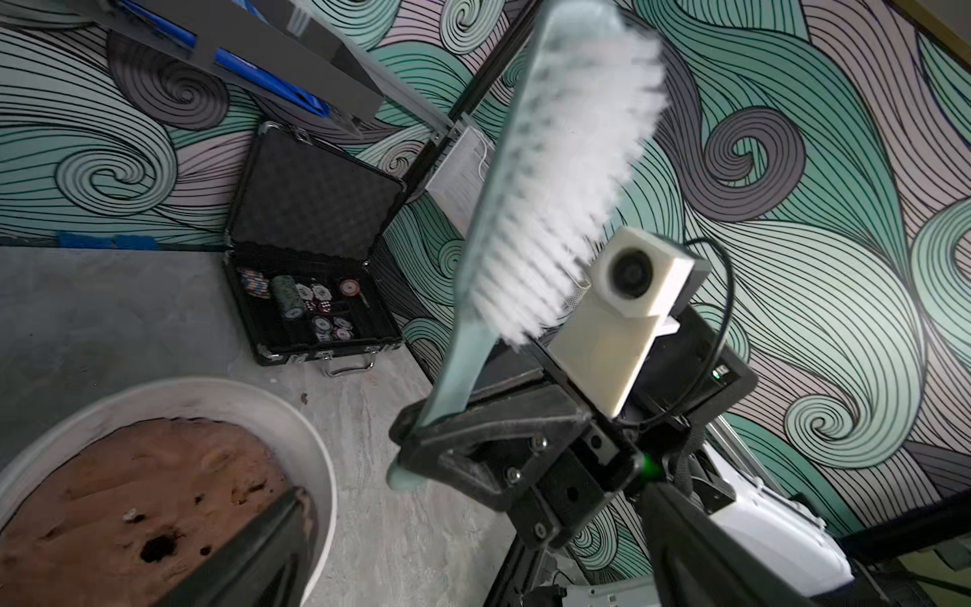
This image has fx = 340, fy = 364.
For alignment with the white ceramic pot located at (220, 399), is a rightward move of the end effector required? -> nope
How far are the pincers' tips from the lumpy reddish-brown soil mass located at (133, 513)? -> 0.320 meters
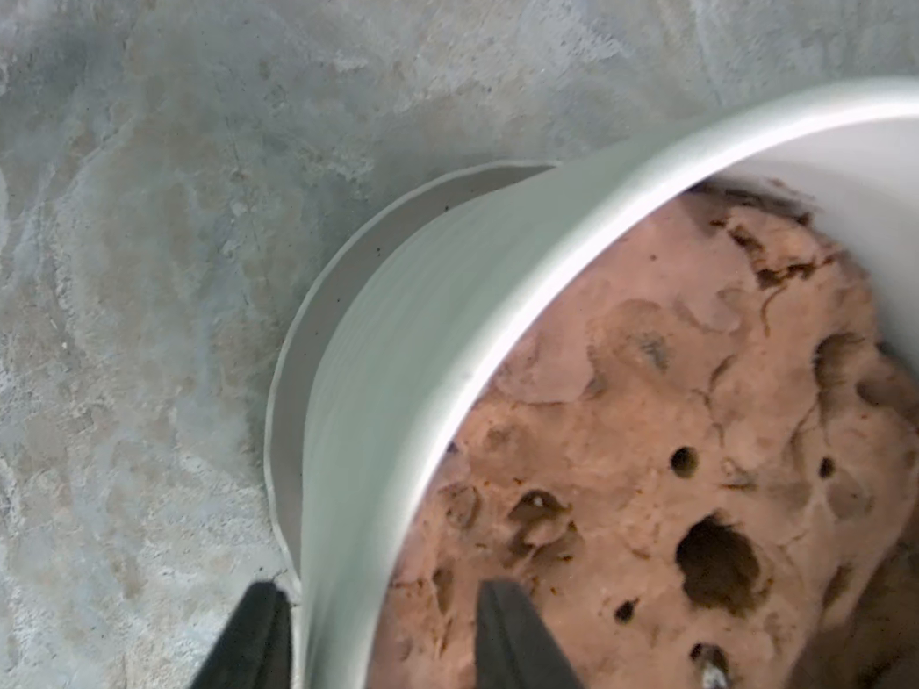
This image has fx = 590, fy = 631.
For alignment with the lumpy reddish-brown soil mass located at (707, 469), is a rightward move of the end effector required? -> yep
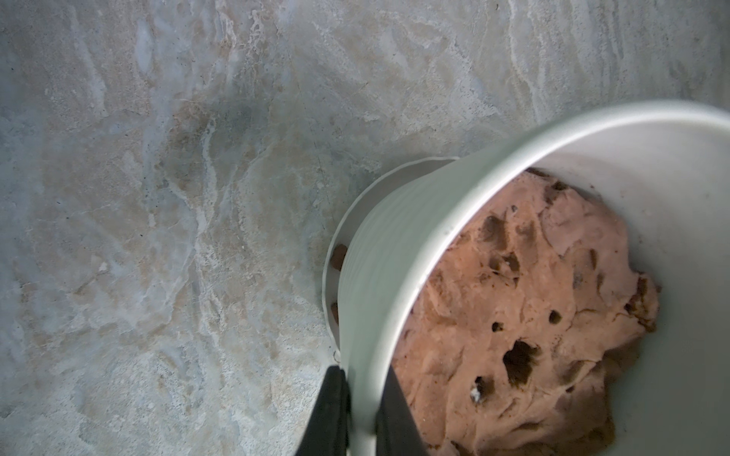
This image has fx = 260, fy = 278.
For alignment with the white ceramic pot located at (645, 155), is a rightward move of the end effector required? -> yep
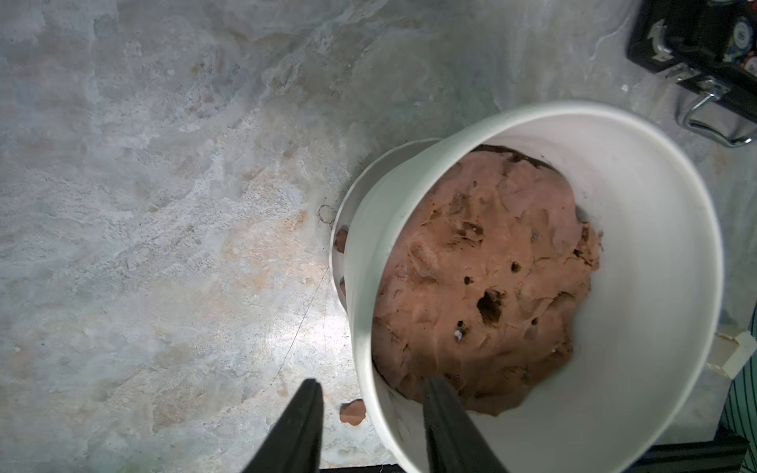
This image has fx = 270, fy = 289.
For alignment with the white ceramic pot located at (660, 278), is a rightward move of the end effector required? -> yep
